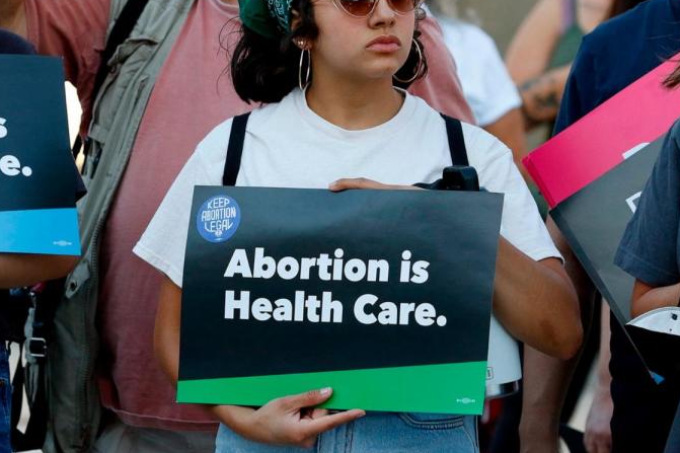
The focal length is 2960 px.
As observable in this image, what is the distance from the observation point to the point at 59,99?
6.14 meters

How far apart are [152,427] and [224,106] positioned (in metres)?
0.77

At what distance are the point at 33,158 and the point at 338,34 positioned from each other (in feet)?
2.53

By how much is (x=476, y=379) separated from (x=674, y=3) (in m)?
1.59

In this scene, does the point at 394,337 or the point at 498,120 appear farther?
the point at 498,120

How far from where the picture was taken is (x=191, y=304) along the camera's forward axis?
17.9ft

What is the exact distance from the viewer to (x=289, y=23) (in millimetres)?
5910

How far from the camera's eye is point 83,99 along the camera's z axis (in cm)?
738

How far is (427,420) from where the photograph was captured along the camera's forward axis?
5.34 metres

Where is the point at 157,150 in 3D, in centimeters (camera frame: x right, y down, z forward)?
(-43, -18, 689)

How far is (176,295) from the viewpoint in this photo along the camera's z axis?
18.8ft

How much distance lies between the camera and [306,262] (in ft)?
17.5

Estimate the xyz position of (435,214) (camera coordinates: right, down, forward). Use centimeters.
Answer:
(17, -2, 529)

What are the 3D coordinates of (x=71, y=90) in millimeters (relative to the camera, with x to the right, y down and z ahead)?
(-1232, -623, 13568)

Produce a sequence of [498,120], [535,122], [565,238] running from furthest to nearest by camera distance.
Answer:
[535,122] → [498,120] → [565,238]

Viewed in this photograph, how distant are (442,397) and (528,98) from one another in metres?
8.80

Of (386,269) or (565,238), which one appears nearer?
(386,269)

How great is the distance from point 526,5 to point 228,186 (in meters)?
10.0

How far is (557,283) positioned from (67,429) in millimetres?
1879

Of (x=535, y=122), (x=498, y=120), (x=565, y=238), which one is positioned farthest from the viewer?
(x=535, y=122)

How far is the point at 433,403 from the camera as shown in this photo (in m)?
5.24

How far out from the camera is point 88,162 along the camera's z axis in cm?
710

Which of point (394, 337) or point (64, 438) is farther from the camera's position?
point (64, 438)
